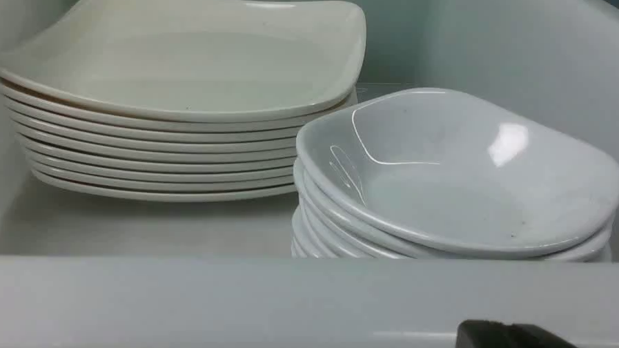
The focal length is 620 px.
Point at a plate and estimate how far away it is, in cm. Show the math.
Pixel: (159, 53)
Edges: (27, 41), (359, 69)
Span in pixels = √((359 - 27)² + (69 - 41)²) = 333 px
Real span ≈ 23.8 cm
Depth = focal length · real span / span in pixels = 620 · 23.8 / 333 = 44.3 cm
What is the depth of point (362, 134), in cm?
30.9
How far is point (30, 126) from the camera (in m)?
0.390
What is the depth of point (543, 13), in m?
0.410
